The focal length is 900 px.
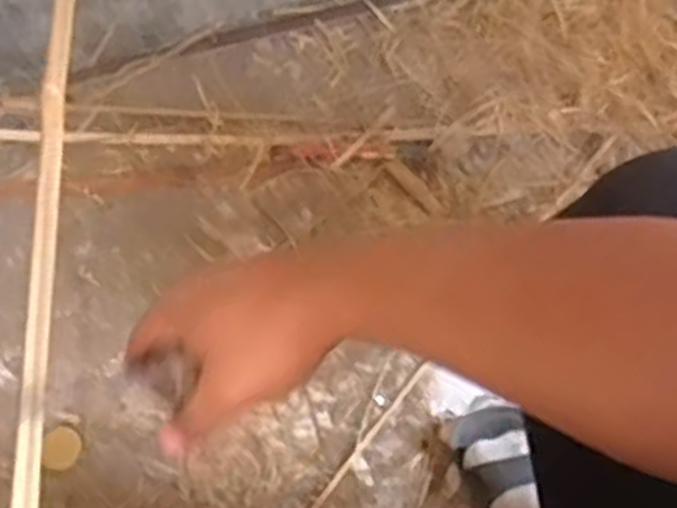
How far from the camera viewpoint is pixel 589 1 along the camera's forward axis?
95.9 centimetres

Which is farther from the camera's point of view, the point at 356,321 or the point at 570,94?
the point at 570,94

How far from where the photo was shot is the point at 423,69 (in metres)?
0.969

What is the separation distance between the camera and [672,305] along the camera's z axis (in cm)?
34.4

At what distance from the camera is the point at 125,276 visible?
2.939 ft

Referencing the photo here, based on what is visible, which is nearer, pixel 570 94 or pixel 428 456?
pixel 428 456

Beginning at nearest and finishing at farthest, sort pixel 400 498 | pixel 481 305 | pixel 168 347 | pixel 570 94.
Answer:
pixel 481 305 → pixel 168 347 → pixel 400 498 → pixel 570 94

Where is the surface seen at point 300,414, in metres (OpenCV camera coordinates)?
(-0.036, 0.149, 0.830)

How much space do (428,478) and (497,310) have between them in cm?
44.0

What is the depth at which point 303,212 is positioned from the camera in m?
0.919

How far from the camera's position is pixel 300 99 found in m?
0.971

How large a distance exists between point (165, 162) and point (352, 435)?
353 millimetres

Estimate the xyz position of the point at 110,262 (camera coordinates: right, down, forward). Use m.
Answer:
(-0.230, 0.009, 0.903)

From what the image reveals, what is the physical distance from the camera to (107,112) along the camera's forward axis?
3.172 ft

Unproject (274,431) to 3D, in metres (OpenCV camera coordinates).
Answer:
(-0.059, 0.163, 0.822)

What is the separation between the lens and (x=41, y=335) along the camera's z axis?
1.462ft

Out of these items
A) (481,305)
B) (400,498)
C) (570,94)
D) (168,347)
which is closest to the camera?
(481,305)

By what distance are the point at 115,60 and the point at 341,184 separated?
0.297 meters

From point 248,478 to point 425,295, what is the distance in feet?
1.514

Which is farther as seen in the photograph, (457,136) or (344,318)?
(457,136)

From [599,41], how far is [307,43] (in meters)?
0.313

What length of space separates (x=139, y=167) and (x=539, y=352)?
0.657 metres

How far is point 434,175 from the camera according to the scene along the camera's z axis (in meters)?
0.921
